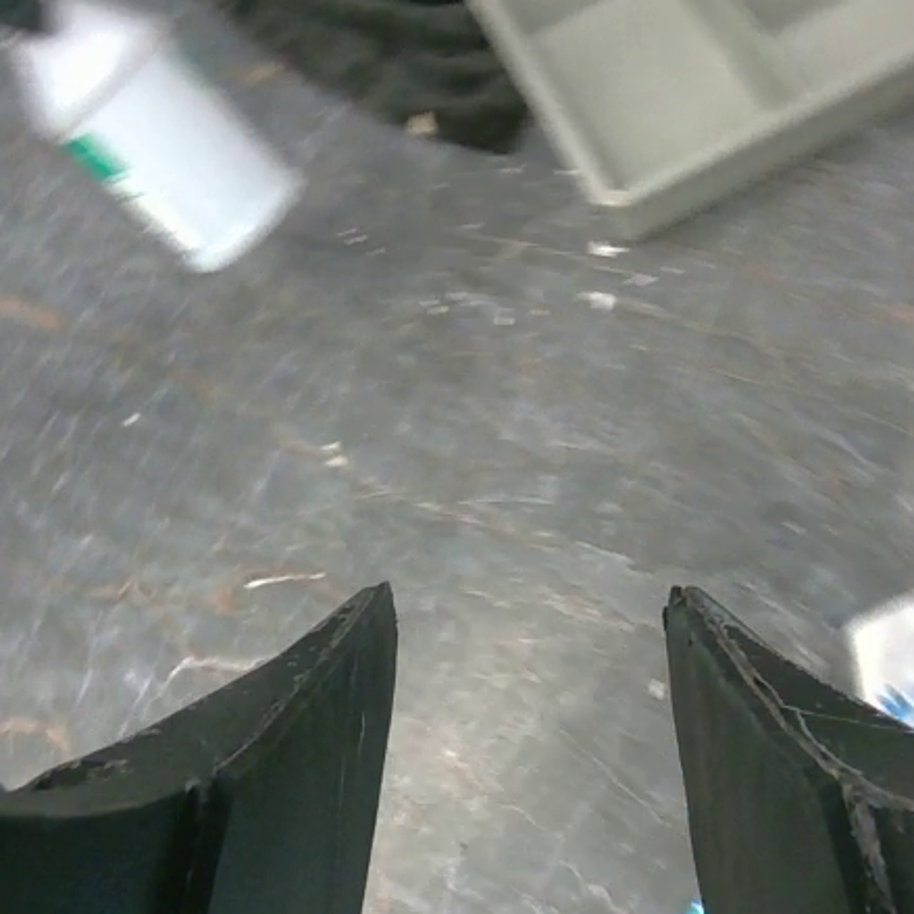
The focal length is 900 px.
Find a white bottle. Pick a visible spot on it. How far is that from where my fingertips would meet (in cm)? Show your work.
Where the fingertips would meet: at (529, 604), depth ≈ 15.0 cm
White bottle: at (117, 98), depth ≈ 25.5 cm
Forward = object depth - fingertip depth = 25.5 - 15.0 = 10.5 cm
Right of the fingertips ≈ -11.9 cm
Down from the fingertips ≈ -13.2 cm
Total distance = √(forward² + right² + down²) = √(10.5² + (-11.9)² + (-13.2)²) = 20.6 cm
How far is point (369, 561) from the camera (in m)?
0.357
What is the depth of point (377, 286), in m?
0.402
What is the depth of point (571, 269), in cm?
38.0
